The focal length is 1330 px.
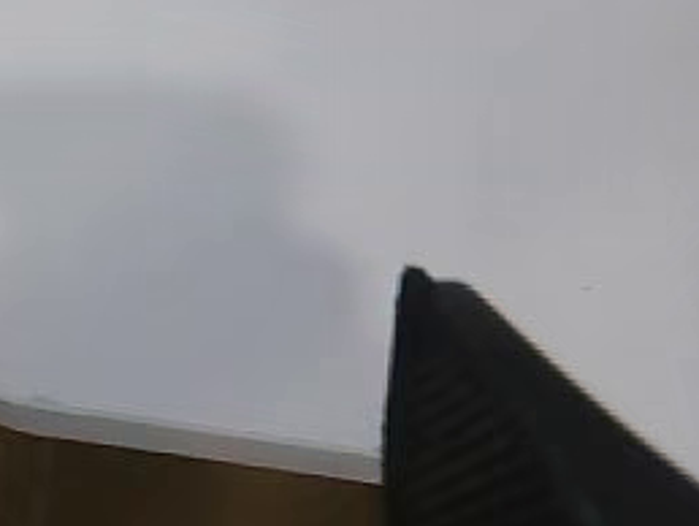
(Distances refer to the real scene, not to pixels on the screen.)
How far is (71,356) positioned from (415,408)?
0.239 metres

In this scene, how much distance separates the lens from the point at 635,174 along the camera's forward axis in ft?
1.318

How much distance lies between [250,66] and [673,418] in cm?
14.9

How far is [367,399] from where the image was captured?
1.156ft

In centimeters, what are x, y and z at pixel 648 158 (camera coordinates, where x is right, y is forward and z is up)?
(8.6, 40.5, 3.1)

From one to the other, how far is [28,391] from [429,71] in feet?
0.510

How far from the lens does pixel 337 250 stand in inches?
14.57

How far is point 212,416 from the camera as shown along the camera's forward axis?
341mm

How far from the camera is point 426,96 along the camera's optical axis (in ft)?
1.312

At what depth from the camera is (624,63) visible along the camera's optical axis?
0.421 meters

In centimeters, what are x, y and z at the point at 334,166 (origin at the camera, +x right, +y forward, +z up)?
(-0.4, 38.2, 2.7)

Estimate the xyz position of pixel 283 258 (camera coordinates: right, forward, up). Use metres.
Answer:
(-0.018, 0.365, 0.001)

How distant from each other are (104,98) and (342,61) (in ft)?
0.242

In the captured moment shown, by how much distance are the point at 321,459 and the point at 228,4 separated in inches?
5.58

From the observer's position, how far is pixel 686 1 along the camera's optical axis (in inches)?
17.24

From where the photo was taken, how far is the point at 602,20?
42.7cm

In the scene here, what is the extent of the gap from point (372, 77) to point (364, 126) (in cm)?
1.8

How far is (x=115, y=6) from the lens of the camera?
0.393m
